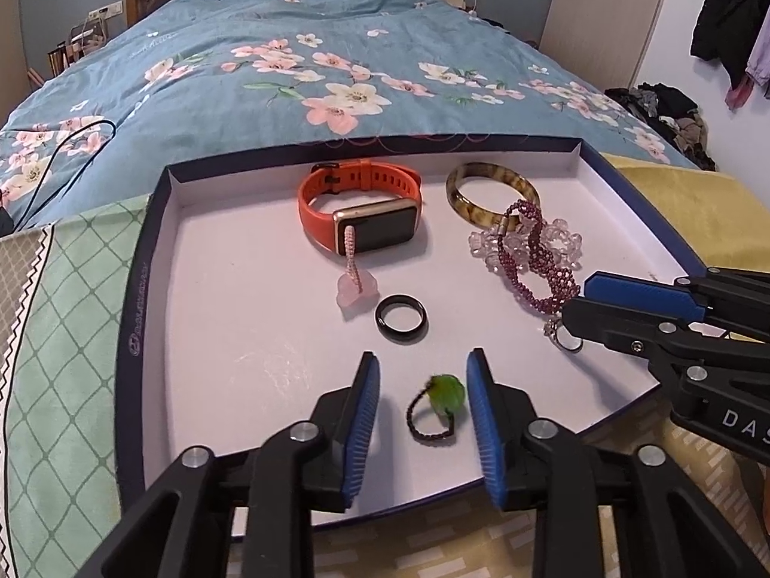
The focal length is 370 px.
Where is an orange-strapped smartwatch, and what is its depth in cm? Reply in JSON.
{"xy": [386, 223], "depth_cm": 17.7}
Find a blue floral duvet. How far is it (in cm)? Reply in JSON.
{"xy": [329, 52], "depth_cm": 64.9}
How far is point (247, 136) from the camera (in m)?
0.356
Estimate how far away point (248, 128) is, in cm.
36.0
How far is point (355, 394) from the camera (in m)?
0.099
